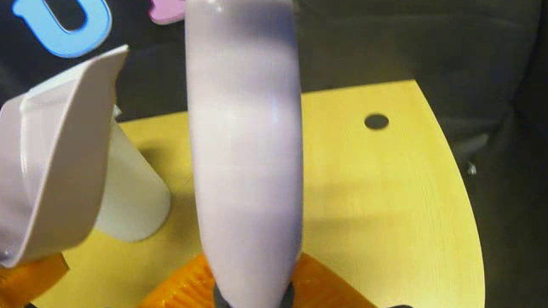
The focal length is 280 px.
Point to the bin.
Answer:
[134,191]

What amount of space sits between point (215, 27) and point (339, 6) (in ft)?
1.976

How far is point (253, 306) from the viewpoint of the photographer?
90 millimetres

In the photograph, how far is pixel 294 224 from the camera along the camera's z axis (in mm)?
95

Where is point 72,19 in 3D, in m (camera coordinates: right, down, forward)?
(-0.498, -0.378, 0.466)

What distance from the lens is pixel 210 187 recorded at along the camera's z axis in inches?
3.49

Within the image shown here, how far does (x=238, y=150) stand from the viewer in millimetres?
84

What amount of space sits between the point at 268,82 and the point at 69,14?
28.32 inches

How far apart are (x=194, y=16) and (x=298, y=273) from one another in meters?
0.121

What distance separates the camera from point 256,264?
0.297ft

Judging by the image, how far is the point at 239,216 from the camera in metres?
0.087

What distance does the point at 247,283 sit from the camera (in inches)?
3.57

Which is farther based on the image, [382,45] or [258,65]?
[382,45]

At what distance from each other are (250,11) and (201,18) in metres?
0.017

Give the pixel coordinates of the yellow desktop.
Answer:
(381,191)

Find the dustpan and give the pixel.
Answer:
[53, 165]

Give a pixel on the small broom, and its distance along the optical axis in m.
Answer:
(245, 148), 0.084 m

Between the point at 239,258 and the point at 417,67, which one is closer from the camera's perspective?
the point at 239,258

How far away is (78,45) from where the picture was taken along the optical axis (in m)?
0.532

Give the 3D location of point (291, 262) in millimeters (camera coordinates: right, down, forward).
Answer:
(7, 47, 98)
